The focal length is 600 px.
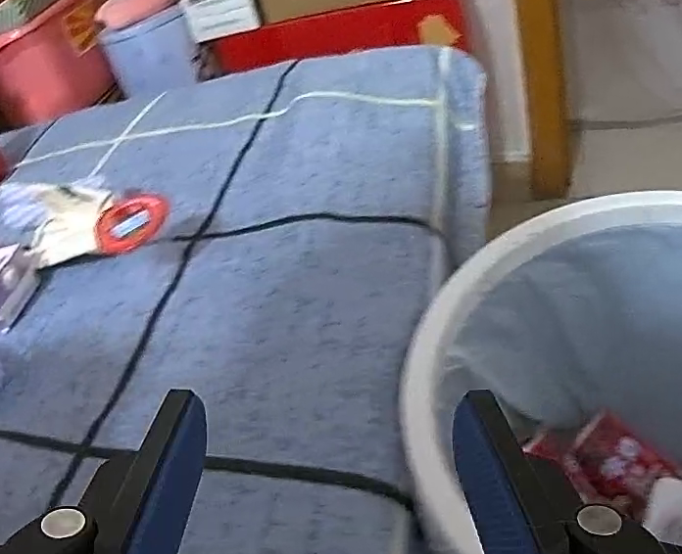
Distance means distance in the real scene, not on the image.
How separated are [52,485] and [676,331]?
0.340 metres

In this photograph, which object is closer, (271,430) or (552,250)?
(271,430)

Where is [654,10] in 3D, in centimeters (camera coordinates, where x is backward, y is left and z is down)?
(-109.8, -69.0, -57.6)

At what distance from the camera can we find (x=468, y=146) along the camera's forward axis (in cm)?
43.1

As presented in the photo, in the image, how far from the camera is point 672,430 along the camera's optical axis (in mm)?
320

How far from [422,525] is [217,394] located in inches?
4.41

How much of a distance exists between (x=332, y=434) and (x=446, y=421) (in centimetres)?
4.9

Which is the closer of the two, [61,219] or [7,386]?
[7,386]

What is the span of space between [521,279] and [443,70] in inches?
10.45

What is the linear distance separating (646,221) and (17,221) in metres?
0.455

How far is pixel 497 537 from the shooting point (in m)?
0.086

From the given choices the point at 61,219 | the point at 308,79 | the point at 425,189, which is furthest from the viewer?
the point at 308,79

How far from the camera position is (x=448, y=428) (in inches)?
9.68

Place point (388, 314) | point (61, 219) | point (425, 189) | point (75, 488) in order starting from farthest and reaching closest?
point (61, 219), point (425, 189), point (388, 314), point (75, 488)

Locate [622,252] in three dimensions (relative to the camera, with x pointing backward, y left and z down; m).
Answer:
(-0.311, -0.157, -0.013)

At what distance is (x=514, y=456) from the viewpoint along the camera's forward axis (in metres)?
0.096

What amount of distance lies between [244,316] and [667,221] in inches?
9.26

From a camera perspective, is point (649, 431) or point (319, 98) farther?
point (319, 98)

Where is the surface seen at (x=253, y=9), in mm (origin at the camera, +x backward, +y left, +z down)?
(-864, 135, -415)

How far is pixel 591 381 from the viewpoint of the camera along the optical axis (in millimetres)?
341

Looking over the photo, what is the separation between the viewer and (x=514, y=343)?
31.3 cm

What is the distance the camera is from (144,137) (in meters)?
0.538

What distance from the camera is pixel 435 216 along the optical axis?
34.8 centimetres
